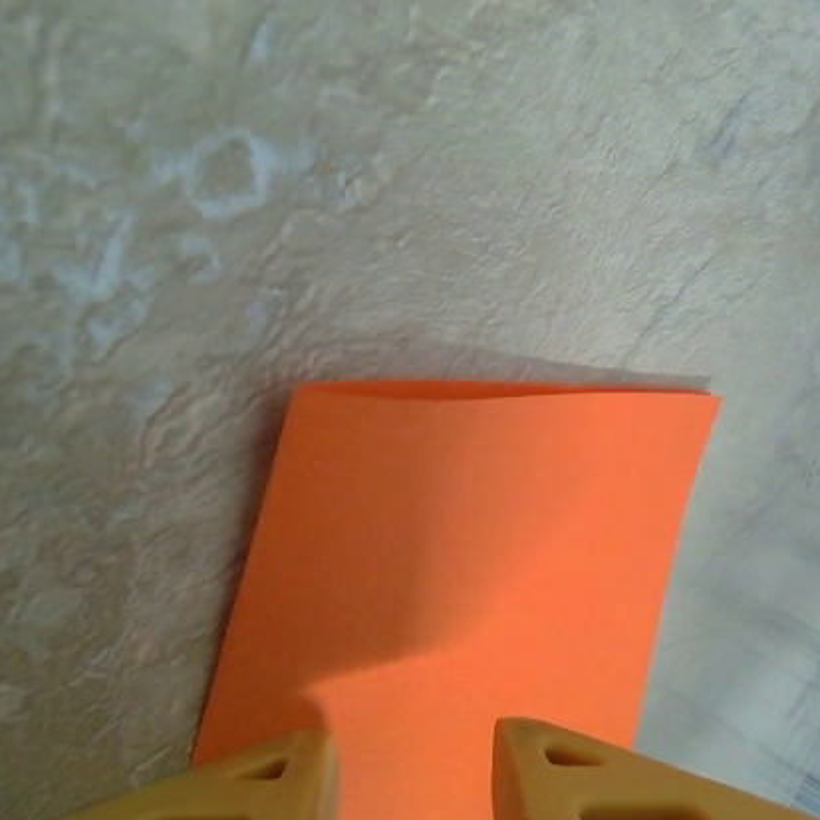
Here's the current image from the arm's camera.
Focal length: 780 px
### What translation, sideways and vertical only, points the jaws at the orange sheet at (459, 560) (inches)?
0.3 right and 0.8 up

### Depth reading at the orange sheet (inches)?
3.8

